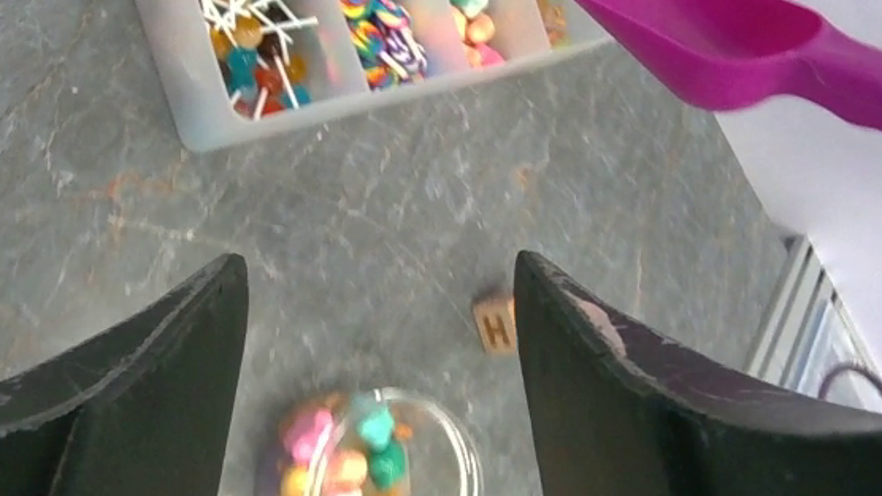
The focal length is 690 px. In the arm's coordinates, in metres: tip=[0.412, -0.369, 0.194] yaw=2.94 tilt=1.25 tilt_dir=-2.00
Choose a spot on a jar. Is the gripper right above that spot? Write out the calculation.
Jar: at (368, 466)
Where the gripper would land: (140, 329)
Gap right in the image ≈ 0.103 m
Gap up in the image ≈ -0.059 m
Image right, in the arm's axes = (cos(yaw), sin(yaw)) = (cos(2.94), sin(2.94)) = (-0.980, 0.200)
Image up, in the arm's axes = (-sin(yaw), cos(yaw)) = (-0.200, -0.980)
Move = gap right · image right + gap up · image up = 0.103 · (-0.980, 0.200) + (-0.059) · (-0.200, -0.980) = (-0.089, 0.078) m
Goal = tip + move = (0.412, -0.369) + (-0.089, 0.078) = (0.323, -0.291) m
Length of the move = √((-0.089)² + 0.078²) = 0.118 m
Lined up (within 0.02 m)? 0.118 ≥ 0.02, so no
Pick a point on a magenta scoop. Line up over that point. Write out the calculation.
Magenta scoop: at (738, 46)
Where the gripper would land: (140, 329)
Gap right in the image ≈ 0.182 m
Gap up in the image ≈ 0.110 m
Image right, in the arm's axes = (cos(yaw), sin(yaw)) = (cos(2.94), sin(2.94)) = (-0.980, 0.200)
Image up, in the arm's axes = (-sin(yaw), cos(yaw)) = (-0.200, -0.980)
Move = gap right · image right + gap up · image up = 0.182 · (-0.980, 0.200) + 0.110 · (-0.200, -0.980) = (-0.200, -0.071) m
Goal = tip + move = (0.412, -0.369) + (-0.200, -0.071) = (0.212, -0.440) m
Length of the move = √((-0.200)² + (-0.071)²) = 0.212 m
Lined up before moving (within 0.02 m)? 0.212 ≥ 0.02, so no
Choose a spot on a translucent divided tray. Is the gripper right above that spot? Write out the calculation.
Translucent divided tray: at (214, 125)
Where the gripper would land: (140, 329)
Gap right in the image ≈ 0.012 m
Gap up in the image ≈ 0.082 m
Image right, in the arm's axes = (cos(yaw), sin(yaw)) = (cos(2.94), sin(2.94)) = (-0.980, 0.200)
Image up, in the arm's axes = (-sin(yaw), cos(yaw)) = (-0.200, -0.980)
Move = gap right · image right + gap up · image up = 0.012 · (-0.980, 0.200) + 0.082 · (-0.200, -0.980) = (-0.028, -0.078) m
Goal = tip + move = (0.412, -0.369) + (-0.028, -0.078) = (0.384, -0.447) m
Length of the move = √((-0.028)² + (-0.078)²) = 0.083 m
Lined up (within 0.02 m)? 0.083 ≥ 0.02, so no
